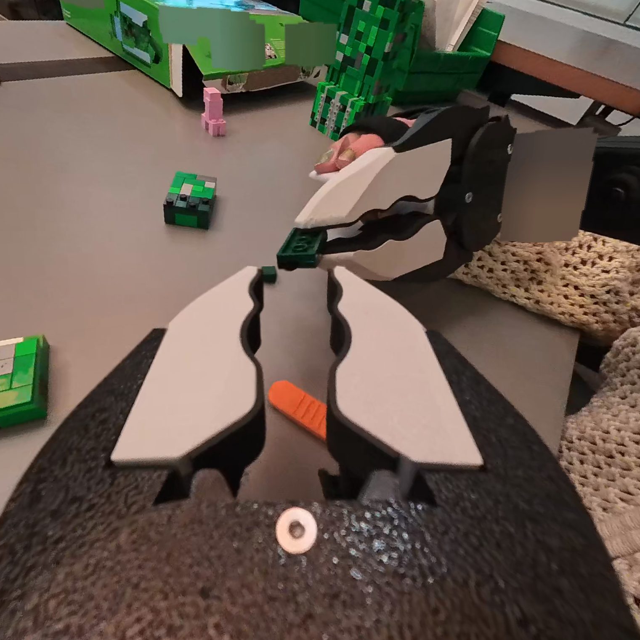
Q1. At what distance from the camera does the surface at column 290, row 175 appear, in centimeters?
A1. 32.6 cm

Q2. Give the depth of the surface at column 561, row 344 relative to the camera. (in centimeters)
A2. 27.1 cm

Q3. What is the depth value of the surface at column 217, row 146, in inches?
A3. 12.8 in

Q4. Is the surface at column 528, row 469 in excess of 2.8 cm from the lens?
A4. Yes

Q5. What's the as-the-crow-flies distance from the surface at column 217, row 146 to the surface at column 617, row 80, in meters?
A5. 0.682 m

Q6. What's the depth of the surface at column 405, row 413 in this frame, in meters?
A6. 0.075 m

